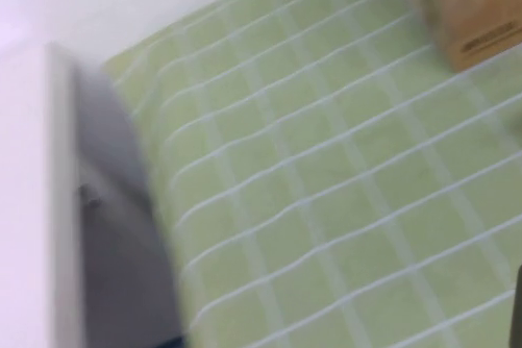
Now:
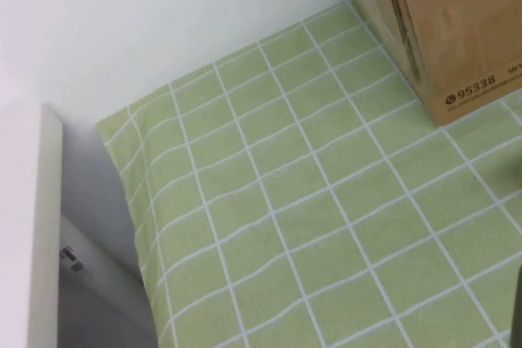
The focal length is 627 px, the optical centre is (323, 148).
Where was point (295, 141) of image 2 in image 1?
[309, 85]
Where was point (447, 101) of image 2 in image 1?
[464, 48]
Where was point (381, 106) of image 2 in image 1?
[398, 50]
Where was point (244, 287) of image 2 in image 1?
[261, 233]
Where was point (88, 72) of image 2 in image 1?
[92, 9]
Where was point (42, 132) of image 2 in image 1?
[49, 73]
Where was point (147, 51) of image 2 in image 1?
out of view
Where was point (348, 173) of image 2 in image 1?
[364, 120]
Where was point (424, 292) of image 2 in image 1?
[442, 242]
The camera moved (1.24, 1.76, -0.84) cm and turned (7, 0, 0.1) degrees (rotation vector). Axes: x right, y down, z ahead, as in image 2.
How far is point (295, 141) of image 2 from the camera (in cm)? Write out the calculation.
Same point in image 1: (309, 85)
Lens distortion: small
Without the rotation = (309, 85) rotated by (-7, 0, -0.1) degrees = (309, 162)
Disparity in y = 162 - 141 = 21 px
Pixels from centre = 162 - 148 = 14 px
Depth = (focal length * move down - pixels from centre * move ahead) / disparity = (627 * 1.76 - 14 * (-0.84)) / 21 = (1103.52 - (-11.76)) / 21 = 1115.28 / 21 = 53.1 cm
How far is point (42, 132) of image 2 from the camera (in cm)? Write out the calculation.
Same point in image 1: (49, 73)
Lens distortion: small
Without the rotation = (49, 73) rotated by (-7, 0, -0.1) degrees = (51, 150)
Disparity in y = 150 - 132 = 18 px
Pixels from centre = 150 - 148 = 2 px
Depth = (focal length * move down - pixels from centre * move ahead) / disparity = (627 * 1.76 - 2 * (-0.84)) / 18 = (1103.52 - (-1.68)) / 18 = 1105.2 / 18 = 61.4 cm
